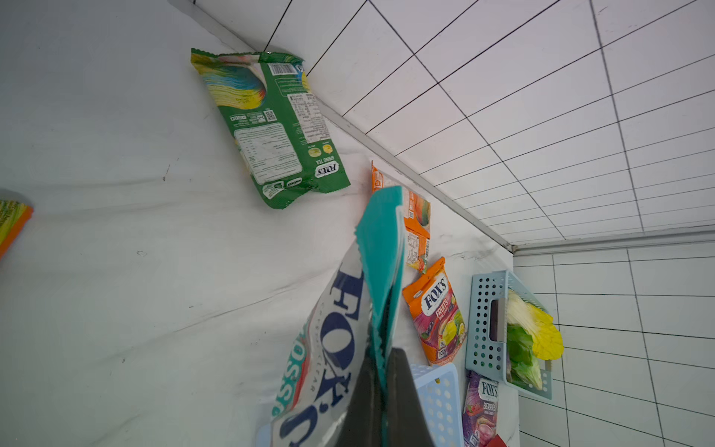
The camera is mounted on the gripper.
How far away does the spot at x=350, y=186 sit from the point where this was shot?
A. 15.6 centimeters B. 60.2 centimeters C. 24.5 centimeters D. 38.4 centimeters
D. 38.4 centimeters
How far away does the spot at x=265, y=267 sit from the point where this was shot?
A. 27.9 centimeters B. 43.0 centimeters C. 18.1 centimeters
A. 27.9 centimeters
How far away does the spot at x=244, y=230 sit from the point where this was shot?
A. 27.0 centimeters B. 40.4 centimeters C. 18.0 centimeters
A. 27.0 centimeters
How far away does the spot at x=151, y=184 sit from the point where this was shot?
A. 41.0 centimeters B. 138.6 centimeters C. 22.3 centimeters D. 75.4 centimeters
C. 22.3 centimeters
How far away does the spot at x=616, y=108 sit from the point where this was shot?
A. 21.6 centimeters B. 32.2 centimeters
B. 32.2 centimeters
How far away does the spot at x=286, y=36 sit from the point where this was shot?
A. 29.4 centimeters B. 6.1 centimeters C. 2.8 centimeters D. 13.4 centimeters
A. 29.4 centimeters
